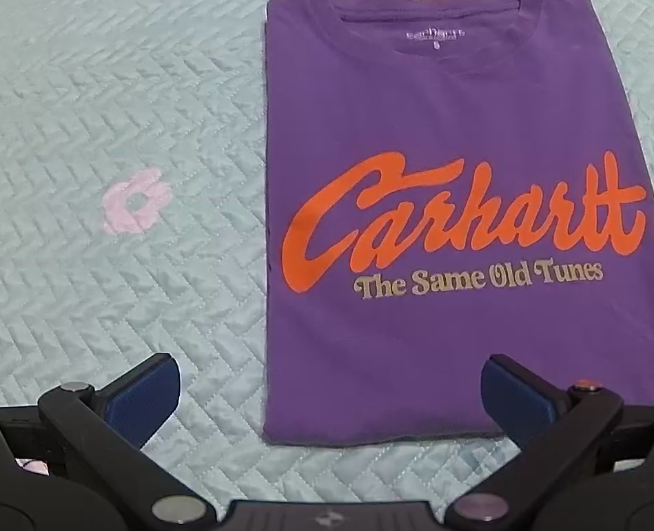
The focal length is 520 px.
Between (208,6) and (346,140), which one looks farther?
(208,6)

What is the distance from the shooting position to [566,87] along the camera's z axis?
324 mm

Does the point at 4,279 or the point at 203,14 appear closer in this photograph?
the point at 4,279

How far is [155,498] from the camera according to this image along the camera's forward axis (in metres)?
0.066

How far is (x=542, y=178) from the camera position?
0.995ft

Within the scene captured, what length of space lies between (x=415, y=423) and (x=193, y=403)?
12.8 cm

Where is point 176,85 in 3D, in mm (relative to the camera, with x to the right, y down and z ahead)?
(-115, -136, 362)

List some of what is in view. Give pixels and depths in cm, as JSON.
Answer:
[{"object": "quilted bedspread", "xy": [63, 99], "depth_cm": 36.7}, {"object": "purple T-shirt", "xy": [448, 209], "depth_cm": 30.3}]

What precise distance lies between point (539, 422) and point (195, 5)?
415 millimetres

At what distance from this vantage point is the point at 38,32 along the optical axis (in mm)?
398

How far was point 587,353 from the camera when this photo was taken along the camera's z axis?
0.268m

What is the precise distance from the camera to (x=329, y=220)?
1.020 feet

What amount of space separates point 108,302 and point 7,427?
23.6 centimetres

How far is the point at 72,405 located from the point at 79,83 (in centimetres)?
36.5

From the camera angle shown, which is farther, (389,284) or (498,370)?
(389,284)

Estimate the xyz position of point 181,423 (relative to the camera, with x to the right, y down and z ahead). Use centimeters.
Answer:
(-8.5, 9.3, 28.4)

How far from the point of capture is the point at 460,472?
26.4 cm

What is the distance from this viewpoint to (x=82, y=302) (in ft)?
1.017
